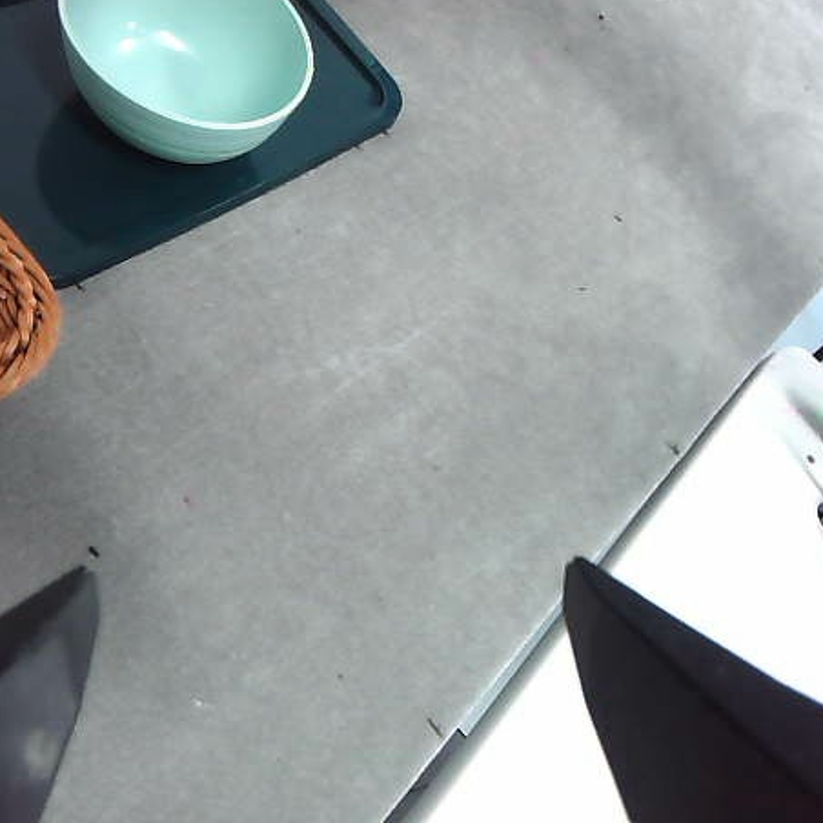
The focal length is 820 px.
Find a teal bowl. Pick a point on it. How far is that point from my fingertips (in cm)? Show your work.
Where the fingertips would meet: pixel (340, 585), depth ≈ 12.3 cm
Teal bowl: pixel (188, 50), depth ≈ 45.1 cm
Ahead = object depth - fingertip depth = 45.1 - 12.3 = 32.8 cm
Right of the fingertips ≈ -8.0 cm
Down from the fingertips ≈ -21.3 cm
Straight-line distance = √(ahead² + right² + down²) = √(32.8² + (-8.0)² + (-21.3)²) = 39.9 cm
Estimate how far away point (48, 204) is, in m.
0.385
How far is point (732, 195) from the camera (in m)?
0.597
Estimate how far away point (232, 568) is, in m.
0.347
